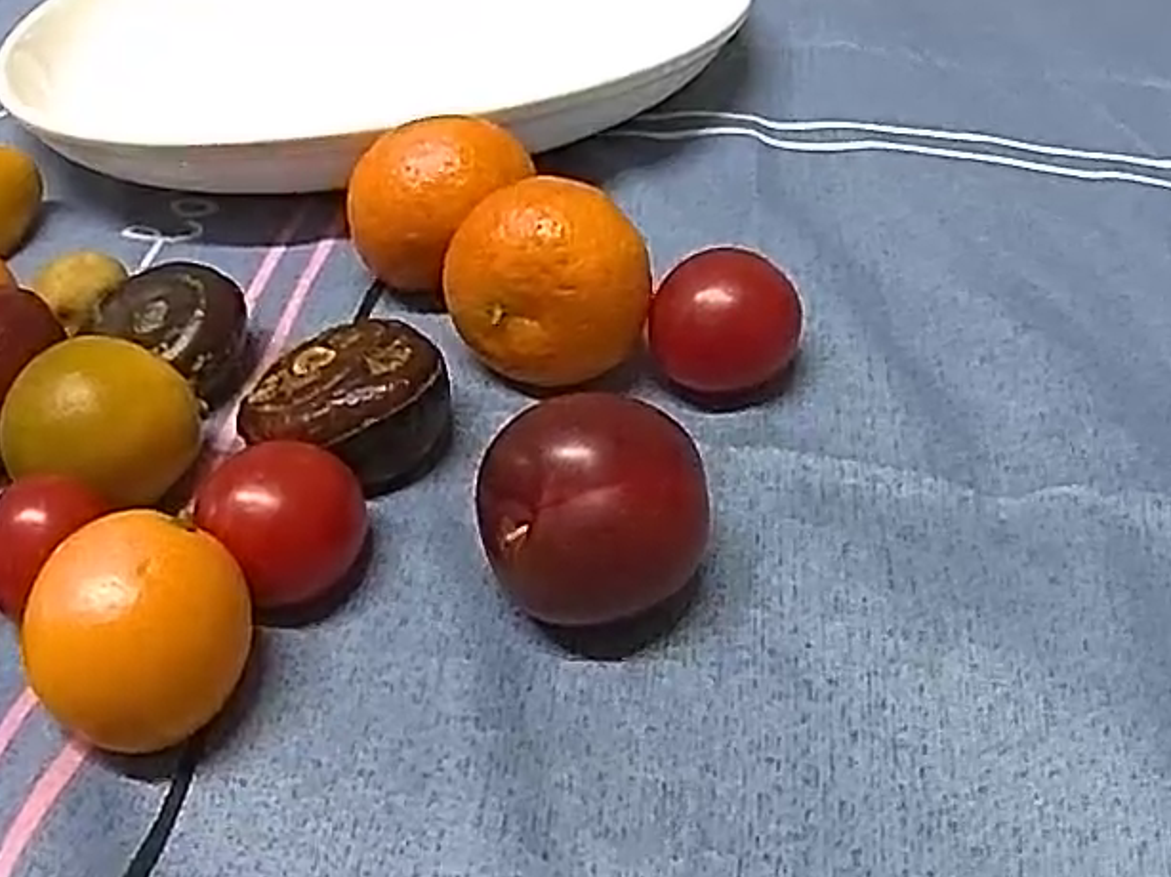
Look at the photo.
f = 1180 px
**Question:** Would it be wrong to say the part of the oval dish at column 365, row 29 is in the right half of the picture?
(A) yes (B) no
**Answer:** (A) yes

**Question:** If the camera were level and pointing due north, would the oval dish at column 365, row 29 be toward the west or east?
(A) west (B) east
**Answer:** (A) west

